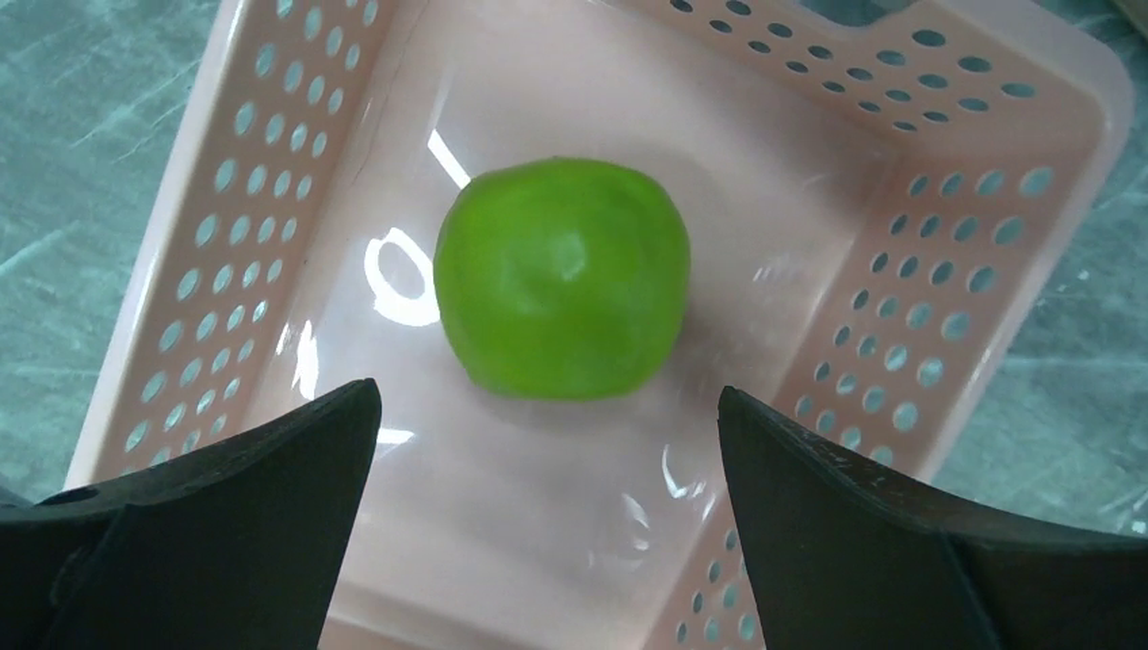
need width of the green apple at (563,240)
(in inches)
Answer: approx. 2.8 inches
